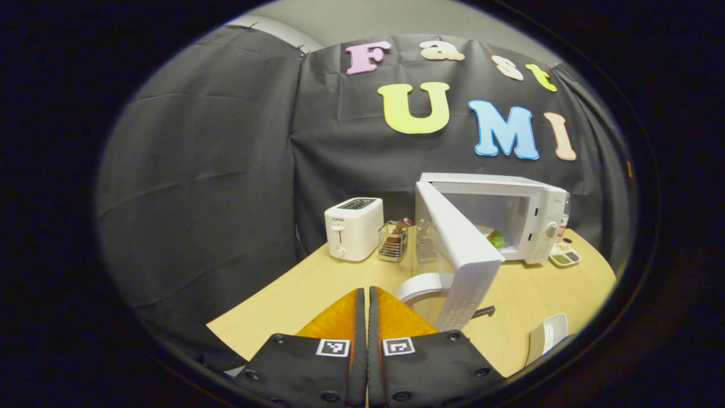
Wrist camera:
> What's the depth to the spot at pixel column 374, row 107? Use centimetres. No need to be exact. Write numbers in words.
Seventy-four centimetres
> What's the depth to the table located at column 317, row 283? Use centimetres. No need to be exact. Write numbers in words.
Forty-two centimetres
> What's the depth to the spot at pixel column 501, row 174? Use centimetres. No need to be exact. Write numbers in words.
Sixty-four centimetres
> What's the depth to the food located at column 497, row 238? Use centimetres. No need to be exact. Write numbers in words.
Forty-two centimetres
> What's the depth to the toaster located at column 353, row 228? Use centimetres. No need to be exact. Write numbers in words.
Fifty centimetres
